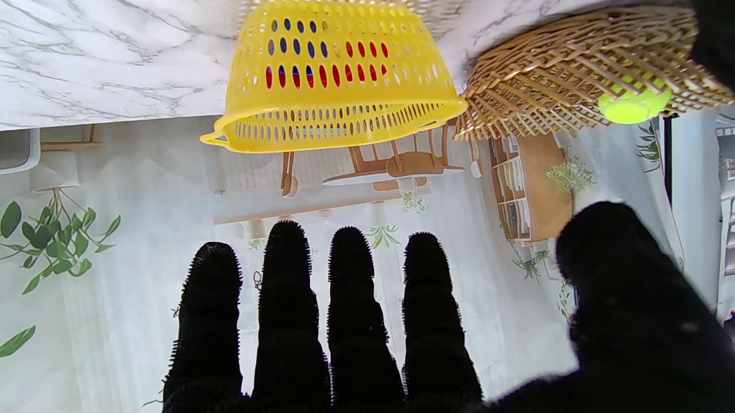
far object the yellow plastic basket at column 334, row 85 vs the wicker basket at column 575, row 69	the wicker basket
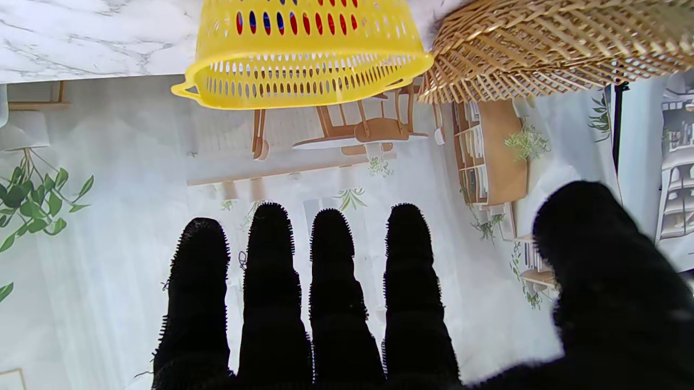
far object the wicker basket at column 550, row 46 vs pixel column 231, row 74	pixel column 231, row 74
